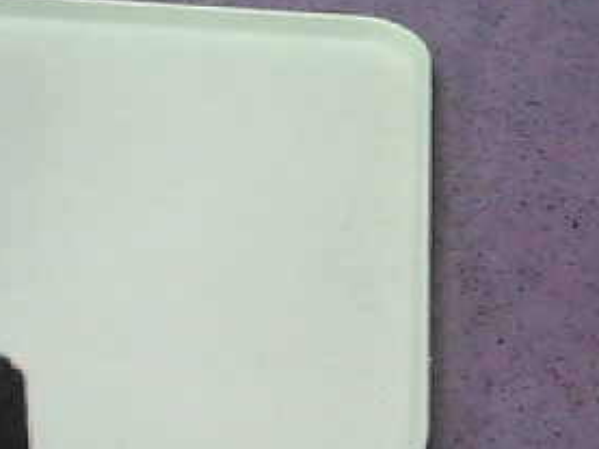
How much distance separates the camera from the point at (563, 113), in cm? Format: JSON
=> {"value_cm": 47.0}
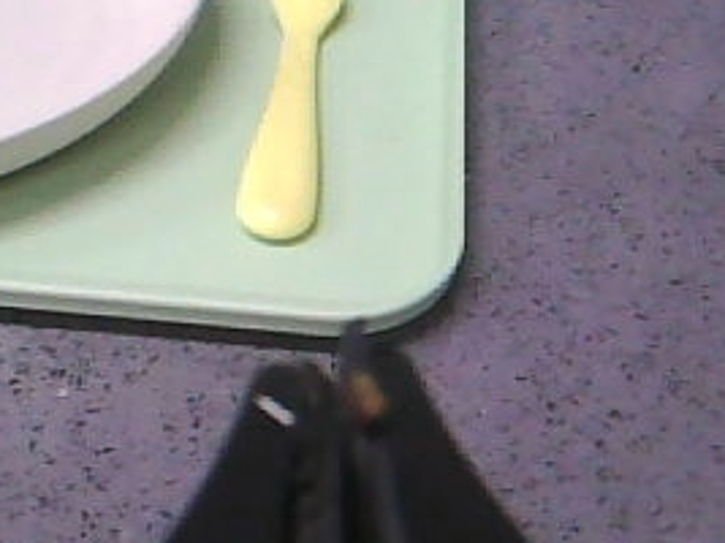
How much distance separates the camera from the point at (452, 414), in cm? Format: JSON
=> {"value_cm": 33.1}
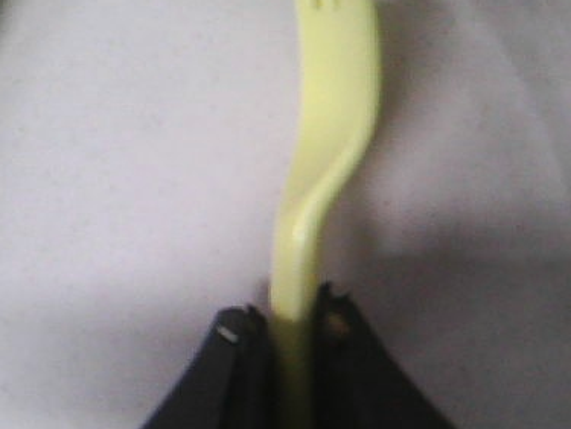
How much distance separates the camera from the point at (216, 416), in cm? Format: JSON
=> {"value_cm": 8.4}
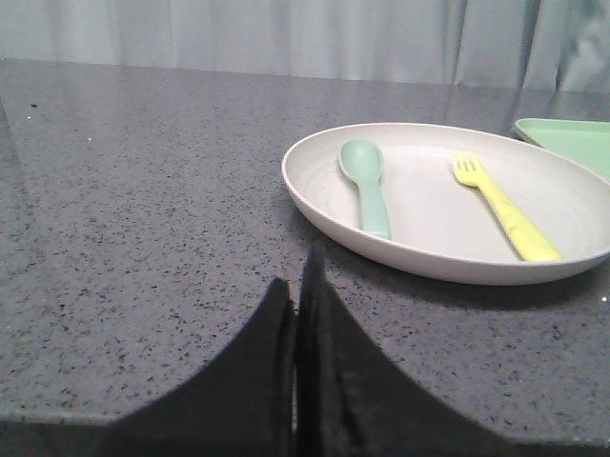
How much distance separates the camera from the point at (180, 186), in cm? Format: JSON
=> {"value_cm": 35.4}
